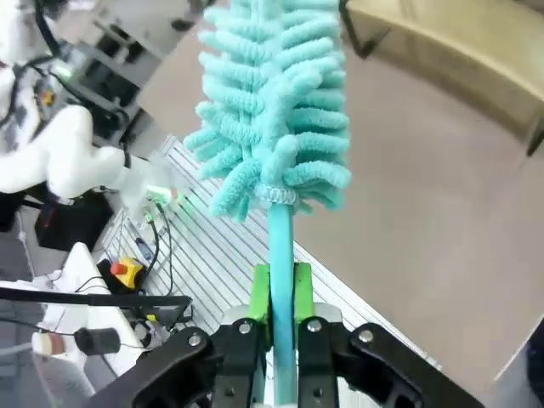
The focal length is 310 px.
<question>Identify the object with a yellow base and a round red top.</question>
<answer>It looks like an emergency stop button.</answer>
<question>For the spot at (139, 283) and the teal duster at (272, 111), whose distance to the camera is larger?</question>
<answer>the spot at (139, 283)</answer>
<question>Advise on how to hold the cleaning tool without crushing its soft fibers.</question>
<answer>Grip it firmly by the handle.</answer>
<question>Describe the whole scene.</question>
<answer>A black gripper with green fingertips holds a fluffy teal duster upright by its handle. Behind it are a white slatted surface, a white robot arm, and assorted cables and equipment on the left. A plain brownish floor and part of a tan piece of furniture are visible on the right.</answer>
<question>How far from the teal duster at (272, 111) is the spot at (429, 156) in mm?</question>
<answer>480 mm</answer>
